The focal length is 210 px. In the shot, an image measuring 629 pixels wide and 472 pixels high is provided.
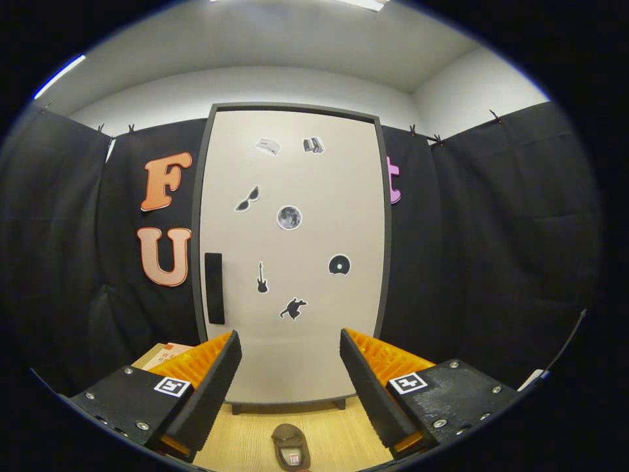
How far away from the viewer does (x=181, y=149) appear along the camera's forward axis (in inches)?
32.02

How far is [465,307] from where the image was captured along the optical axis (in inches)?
31.57

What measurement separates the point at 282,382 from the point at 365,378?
1.320ft

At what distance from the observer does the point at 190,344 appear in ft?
2.578

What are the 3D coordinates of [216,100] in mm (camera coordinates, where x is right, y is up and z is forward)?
(-530, 922, 913)

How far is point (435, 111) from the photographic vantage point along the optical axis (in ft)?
3.508

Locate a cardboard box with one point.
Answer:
(166, 357)

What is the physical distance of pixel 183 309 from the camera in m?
0.790

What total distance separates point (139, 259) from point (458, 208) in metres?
1.606

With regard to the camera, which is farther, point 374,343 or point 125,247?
point 125,247

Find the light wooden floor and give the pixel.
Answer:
[249,439]

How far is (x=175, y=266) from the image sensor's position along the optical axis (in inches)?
31.18

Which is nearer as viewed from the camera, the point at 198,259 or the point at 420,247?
the point at 198,259

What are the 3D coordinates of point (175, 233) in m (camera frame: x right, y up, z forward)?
(-0.602, 0.021, 0.795)

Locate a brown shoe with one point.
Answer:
(289, 446)

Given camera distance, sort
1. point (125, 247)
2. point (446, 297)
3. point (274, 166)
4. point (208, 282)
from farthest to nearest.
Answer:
point (446, 297) > point (125, 247) > point (274, 166) > point (208, 282)

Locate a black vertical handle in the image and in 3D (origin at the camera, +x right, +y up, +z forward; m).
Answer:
(214, 288), at (-0.160, -0.098, 0.311)

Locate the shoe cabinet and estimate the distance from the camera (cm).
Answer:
(292, 255), 36.6 cm

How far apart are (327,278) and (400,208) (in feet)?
2.689

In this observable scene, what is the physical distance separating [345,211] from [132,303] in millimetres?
1111

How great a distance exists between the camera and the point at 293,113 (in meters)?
0.369

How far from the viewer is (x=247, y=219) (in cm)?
35.2
